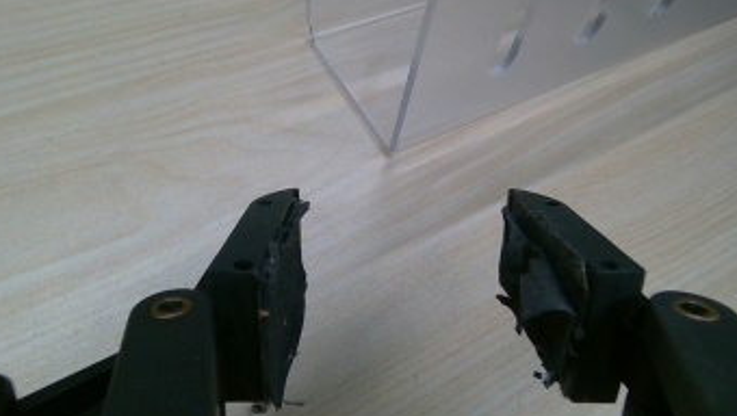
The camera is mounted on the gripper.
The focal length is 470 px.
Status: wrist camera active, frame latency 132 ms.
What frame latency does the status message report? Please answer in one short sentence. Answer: The reported frame latency is 132 ms.
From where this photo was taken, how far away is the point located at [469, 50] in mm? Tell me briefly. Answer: It's roughly 131 mm from the lens.
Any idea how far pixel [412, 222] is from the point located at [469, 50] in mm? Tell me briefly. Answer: I'd say 57 mm.
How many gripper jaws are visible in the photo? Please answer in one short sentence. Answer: Two gripper jaws are visible.
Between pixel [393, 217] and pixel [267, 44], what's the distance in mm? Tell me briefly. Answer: It comes to 91 mm.
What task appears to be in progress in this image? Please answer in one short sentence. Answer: The gripper is open and empty near an item on the surface, but the exact task is not clear.
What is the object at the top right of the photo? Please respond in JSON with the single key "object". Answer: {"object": "a clear plastic item with slots in its side"}
